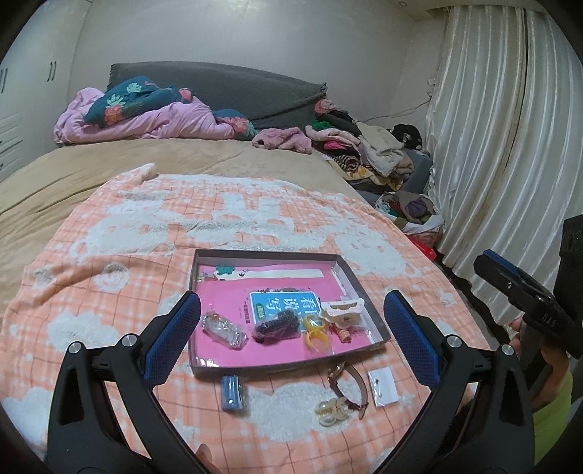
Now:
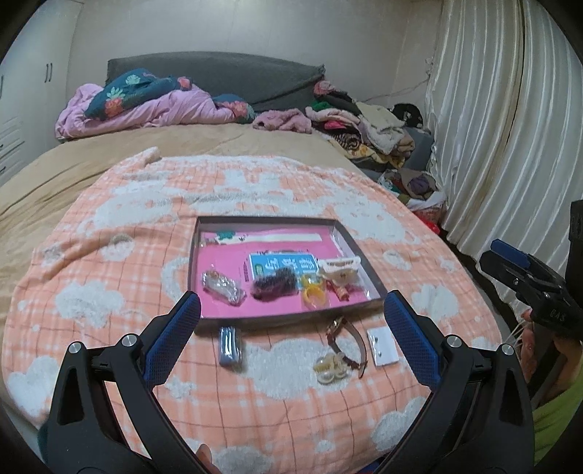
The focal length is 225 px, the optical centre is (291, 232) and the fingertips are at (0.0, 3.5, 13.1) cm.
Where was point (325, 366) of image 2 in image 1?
[328, 409]
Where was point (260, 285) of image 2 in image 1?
[263, 331]
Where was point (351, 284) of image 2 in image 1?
[353, 326]
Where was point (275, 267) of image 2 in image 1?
[277, 308]
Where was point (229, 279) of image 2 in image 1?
[230, 323]
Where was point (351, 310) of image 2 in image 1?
[353, 353]
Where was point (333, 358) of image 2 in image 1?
[335, 403]
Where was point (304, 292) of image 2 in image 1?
[306, 336]
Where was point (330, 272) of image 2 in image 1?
[333, 316]
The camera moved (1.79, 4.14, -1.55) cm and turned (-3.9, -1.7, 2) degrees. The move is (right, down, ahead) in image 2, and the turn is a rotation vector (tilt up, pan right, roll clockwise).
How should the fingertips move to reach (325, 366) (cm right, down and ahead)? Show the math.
Same point in image 1: (328, 409)
Lens distortion: too large to triangulate
Depth by eye ≈ 24.8 cm
Right of the camera ≈ 4.4 cm
Down from the camera ≈ 17.1 cm
From the fingertips = (right, down, depth) − fingertips = (4.4, 17.1, 24.8) − (0.0, 3.5, 13.1) = (4.4, 13.6, 11.7) cm
Is that point where the fingertips would close? no
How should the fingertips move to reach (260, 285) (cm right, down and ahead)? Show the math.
Same point in image 1: (263, 331)
Lens distortion: too large to triangulate
Depth by eye ≈ 31.3 cm
Right of the camera ≈ -4.4 cm
Down from the camera ≈ 7.6 cm
From the fingertips = (right, down, depth) − fingertips = (-4.4, 7.6, 31.3) − (0.0, 3.5, 13.1) = (-4.4, 4.1, 18.2) cm
Is that point where the fingertips would close? no
